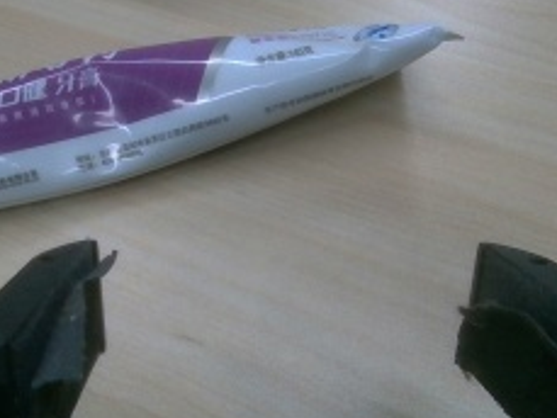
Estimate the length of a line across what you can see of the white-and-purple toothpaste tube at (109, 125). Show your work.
Physical size: about 3.5 cm
Endpoints: (92, 60), (124, 179)
Size in the image = sqrt((124 - 92)^2 + (179 - 60)^2) = 123 px
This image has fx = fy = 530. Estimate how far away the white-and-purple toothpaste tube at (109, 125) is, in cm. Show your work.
Distance = focal length * physical size / size in the image = 530 * 3.5 / 123 = 15.1 cm
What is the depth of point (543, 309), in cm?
7.6
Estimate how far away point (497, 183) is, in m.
0.156
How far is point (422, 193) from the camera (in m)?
0.157
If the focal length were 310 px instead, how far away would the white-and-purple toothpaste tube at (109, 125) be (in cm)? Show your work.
Distance = focal length * physical size / size in the image = 310 * 3.5 / 123 = 8.8 cm
